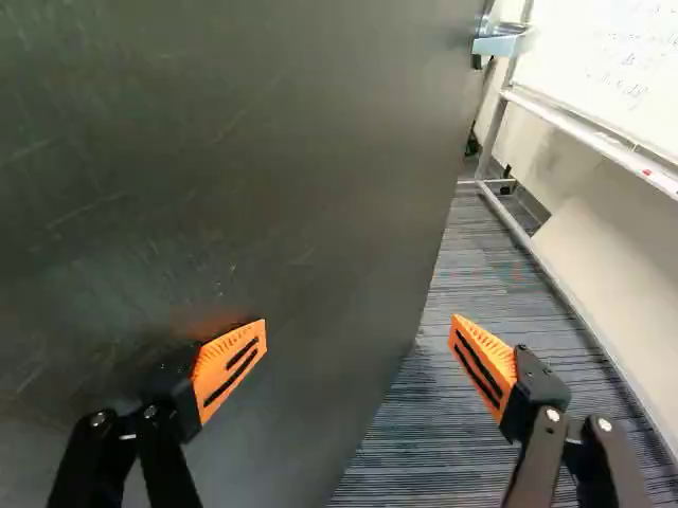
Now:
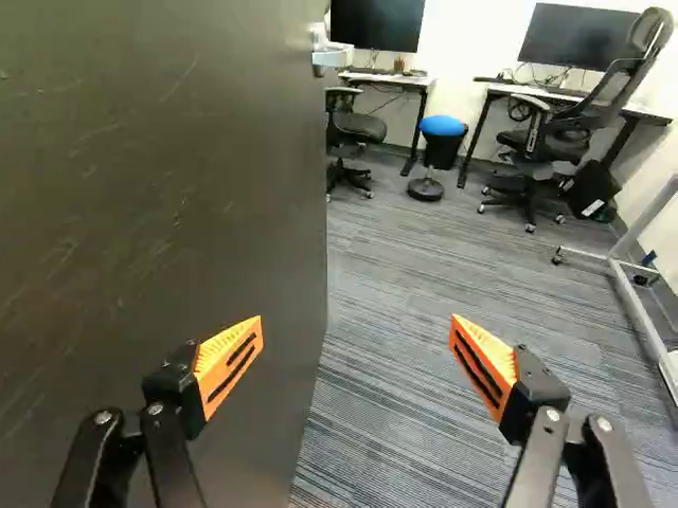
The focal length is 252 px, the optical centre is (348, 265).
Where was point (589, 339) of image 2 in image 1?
[475, 247]
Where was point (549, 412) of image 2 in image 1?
on the gripper
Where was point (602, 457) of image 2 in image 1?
on the gripper
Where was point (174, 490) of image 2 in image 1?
on the gripper
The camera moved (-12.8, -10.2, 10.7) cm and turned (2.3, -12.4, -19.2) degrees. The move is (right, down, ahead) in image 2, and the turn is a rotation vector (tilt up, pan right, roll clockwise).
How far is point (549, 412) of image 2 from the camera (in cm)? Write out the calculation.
Match in image 1: it moves with the camera, so can't triangulate
Depth ~ 10.2 cm
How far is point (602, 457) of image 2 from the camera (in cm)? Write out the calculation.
Match in image 1: it moves with the camera, so can't triangulate
Depth ~ 8.4 cm
